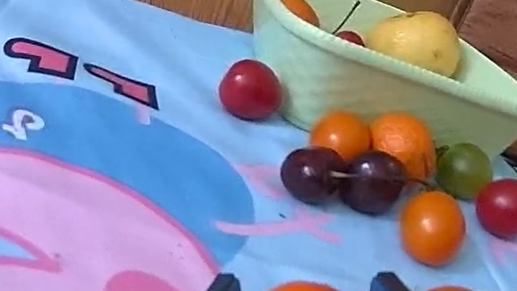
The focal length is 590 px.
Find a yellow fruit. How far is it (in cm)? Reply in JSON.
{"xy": [425, 39], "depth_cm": 38.4}
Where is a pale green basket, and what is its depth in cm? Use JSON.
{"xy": [482, 107], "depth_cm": 29.7}
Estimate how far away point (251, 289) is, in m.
0.189
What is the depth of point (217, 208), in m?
0.219
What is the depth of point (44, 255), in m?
0.163
